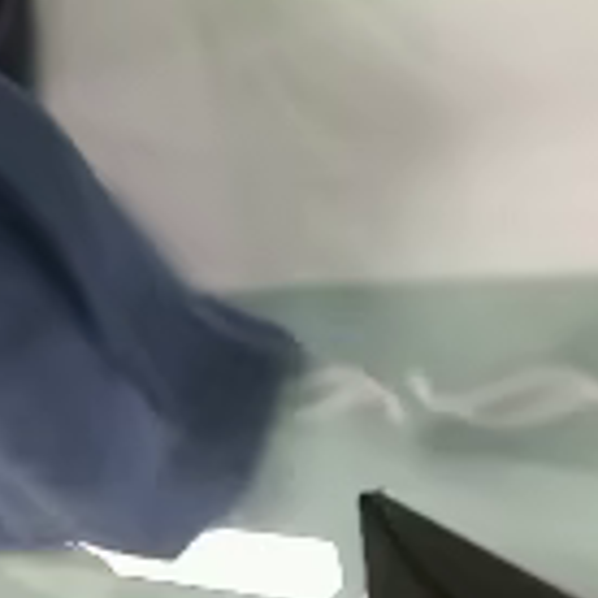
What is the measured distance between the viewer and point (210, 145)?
17.5 cm

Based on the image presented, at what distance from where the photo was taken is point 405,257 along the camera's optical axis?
0.167 m

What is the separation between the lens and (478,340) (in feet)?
0.549

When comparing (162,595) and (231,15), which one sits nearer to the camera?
(231,15)

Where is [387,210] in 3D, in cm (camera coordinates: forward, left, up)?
(16.5, -1.4, 1.4)

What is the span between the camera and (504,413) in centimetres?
17.1

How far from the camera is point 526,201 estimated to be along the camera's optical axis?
15.4 cm

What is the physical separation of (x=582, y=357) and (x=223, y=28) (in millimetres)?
78

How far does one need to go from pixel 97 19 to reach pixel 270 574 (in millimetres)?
119

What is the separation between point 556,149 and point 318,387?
0.063 metres

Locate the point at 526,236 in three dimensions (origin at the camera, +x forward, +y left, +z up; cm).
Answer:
(15.6, -3.4, 0.9)

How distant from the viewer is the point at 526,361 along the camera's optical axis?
0.165 m

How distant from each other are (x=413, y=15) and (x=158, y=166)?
0.055 metres

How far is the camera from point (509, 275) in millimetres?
161

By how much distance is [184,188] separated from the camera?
0.594ft

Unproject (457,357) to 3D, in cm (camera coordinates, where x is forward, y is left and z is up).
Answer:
(17.1, -2.6, -1.0)

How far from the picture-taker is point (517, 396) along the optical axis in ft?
0.553

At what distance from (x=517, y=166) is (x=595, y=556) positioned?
67 mm
